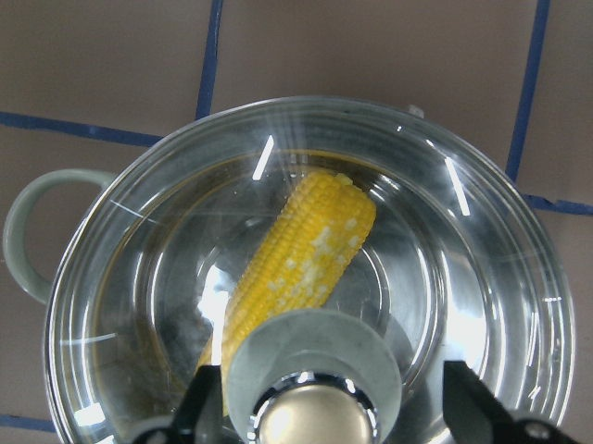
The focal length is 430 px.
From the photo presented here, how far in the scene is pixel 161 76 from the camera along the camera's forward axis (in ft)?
1.05

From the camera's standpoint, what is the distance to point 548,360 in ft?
0.69

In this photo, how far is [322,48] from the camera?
32.1 centimetres

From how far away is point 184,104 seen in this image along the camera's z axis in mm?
323

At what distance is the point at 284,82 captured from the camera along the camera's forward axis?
12.73 inches

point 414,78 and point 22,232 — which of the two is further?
point 414,78

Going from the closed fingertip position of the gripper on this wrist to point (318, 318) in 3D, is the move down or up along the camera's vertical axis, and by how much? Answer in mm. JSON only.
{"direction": "up", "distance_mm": 19}

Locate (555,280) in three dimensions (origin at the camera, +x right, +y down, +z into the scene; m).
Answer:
(0.122, 0.028, 0.204)

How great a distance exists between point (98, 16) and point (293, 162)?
0.666ft

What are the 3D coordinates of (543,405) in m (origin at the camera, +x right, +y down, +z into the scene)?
(0.120, 0.090, 0.209)

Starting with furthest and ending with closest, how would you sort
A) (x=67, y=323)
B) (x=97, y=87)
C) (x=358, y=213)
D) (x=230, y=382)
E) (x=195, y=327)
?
1. (x=97, y=87)
2. (x=195, y=327)
3. (x=358, y=213)
4. (x=67, y=323)
5. (x=230, y=382)

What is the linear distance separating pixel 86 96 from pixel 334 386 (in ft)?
0.93

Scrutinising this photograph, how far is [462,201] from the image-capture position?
0.21 m

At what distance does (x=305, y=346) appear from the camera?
16.6 cm

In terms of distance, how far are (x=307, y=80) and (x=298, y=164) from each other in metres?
0.12

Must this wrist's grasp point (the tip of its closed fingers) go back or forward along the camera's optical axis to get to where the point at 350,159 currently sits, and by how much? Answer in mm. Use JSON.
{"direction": "forward", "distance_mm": 55}

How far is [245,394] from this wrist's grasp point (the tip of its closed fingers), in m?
0.03

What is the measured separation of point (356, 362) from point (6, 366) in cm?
31.5

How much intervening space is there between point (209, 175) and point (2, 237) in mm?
214

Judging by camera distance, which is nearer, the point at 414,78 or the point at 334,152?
the point at 334,152

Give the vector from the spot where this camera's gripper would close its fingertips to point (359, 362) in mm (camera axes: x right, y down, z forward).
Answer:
(12, -3, 6)

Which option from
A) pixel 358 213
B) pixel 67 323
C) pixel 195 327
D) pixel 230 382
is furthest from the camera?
pixel 195 327

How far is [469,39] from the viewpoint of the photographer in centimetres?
32.4

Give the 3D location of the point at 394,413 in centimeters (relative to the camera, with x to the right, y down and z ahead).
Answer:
(3.8, 7.6, 17.0)

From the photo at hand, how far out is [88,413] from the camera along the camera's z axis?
21.1 cm

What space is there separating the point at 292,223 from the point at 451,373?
5.01 inches

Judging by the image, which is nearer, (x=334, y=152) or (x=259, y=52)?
(x=334, y=152)
